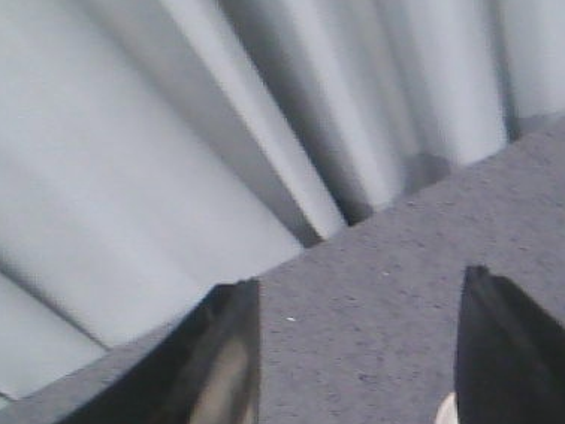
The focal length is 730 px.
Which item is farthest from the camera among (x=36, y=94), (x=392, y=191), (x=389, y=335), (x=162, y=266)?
(x=392, y=191)

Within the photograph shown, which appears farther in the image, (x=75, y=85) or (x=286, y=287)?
(x=286, y=287)

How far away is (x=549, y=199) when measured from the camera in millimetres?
594

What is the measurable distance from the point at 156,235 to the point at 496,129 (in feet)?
1.005

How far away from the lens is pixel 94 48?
1.541 feet

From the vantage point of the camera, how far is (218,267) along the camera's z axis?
634mm

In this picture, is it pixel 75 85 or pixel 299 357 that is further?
pixel 299 357

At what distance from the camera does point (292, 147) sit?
1.903 feet

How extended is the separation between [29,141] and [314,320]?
257 millimetres

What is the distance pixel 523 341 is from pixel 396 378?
18.65 inches

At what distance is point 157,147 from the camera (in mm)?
530

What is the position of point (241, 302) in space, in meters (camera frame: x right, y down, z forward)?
(-0.006, 0.013, 0.110)

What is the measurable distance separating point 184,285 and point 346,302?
13.9cm

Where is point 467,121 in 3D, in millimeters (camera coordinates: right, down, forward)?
(158, -77, 615)

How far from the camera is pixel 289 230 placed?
2.193 ft

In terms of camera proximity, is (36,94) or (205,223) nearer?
(36,94)

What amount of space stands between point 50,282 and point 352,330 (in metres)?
0.242

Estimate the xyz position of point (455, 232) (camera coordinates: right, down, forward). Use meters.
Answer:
(0.145, 0.017, 0.609)

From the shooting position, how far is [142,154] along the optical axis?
53.1cm

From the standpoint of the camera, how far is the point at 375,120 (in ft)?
1.989

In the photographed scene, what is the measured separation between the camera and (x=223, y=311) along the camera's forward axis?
0.347ft

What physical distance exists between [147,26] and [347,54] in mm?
150

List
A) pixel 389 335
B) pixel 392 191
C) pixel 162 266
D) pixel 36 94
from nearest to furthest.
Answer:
pixel 36 94 < pixel 389 335 < pixel 162 266 < pixel 392 191
